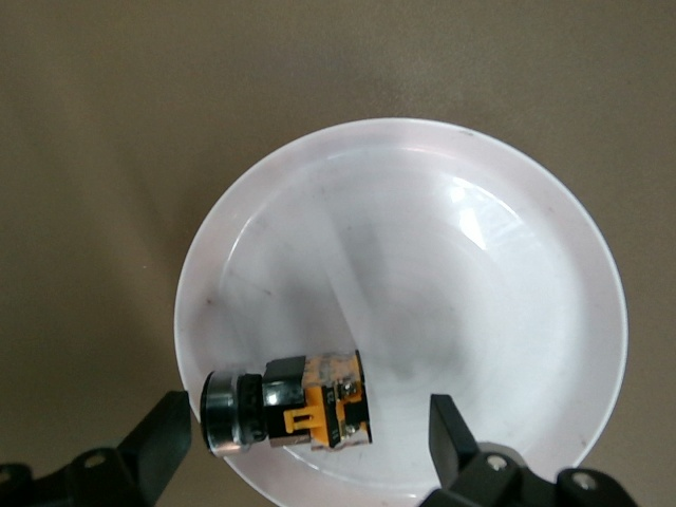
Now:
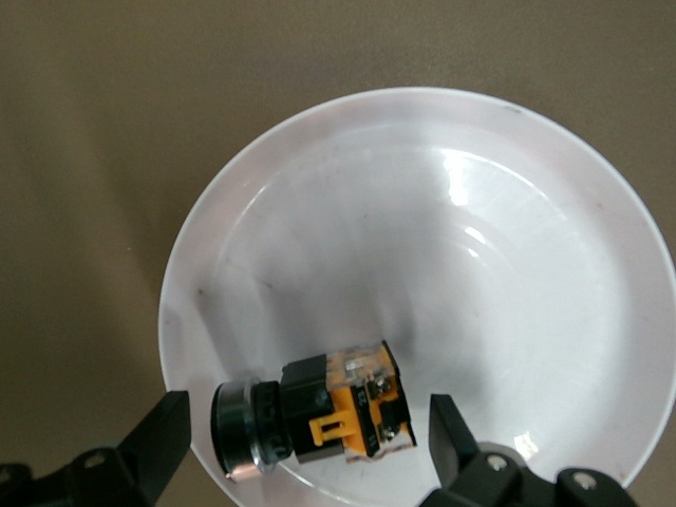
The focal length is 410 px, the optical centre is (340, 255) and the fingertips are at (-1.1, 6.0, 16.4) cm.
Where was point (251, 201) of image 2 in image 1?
[250, 219]
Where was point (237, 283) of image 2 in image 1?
[240, 292]
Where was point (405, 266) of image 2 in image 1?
[385, 271]
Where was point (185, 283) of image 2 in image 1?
[195, 295]
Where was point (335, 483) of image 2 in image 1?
[326, 462]
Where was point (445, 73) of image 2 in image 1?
[411, 100]
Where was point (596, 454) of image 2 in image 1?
[563, 426]
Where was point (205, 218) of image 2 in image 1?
[210, 237]
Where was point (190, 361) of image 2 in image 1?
[200, 359]
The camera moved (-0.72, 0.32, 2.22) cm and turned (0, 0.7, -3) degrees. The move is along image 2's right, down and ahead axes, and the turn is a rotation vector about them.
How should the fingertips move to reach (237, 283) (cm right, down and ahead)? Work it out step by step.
In image 1: (240, 292)
Lens distortion: small
Corrected for the turn = (240, 292) rotated by (0, -0.7, 3) degrees = (233, 287)
Parallax in x = 233 - 237 = -4 px, too small to triangulate
Depth by eye ~ 16.3 cm
Right of the camera = (x - centre x) * depth / focal length = (237 - 340) * 16.3 / 410 = -4.1 cm
Down from the camera = (y - centre y) * depth / focal length = (283 - 255) * 16.3 / 410 = 1.1 cm
Offset = (right, down, depth) - fingertips = (-4.1, 1.1, 16.3) - (-1.1, 6.0, 16.4) = (-3.0, -4.9, -0.1) cm
Is that point where the fingertips would close? no
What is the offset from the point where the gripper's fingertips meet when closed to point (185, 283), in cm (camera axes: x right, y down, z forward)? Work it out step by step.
In image 1: (195, 295)
Lens distortion: small
Corrected for the turn = (195, 295) rotated by (0, -0.7, 3) degrees = (187, 287)
Parallax in y = 287 - 283 = 4 px, too small to triangulate
Depth by eye ~ 15.5 cm
Right of the camera = (x - centre x) * depth / focal length = (185 - 340) * 15.5 / 410 = -5.9 cm
Down from the camera = (y - centre y) * depth / focal length = (283 - 255) * 15.5 / 410 = 1.1 cm
Offset = (right, down, depth) - fingertips = (-5.9, 1.1, 15.5) - (-1.1, 6.0, 16.4) = (-4.8, -4.9, -0.9) cm
Is that point where the fingertips would close? no
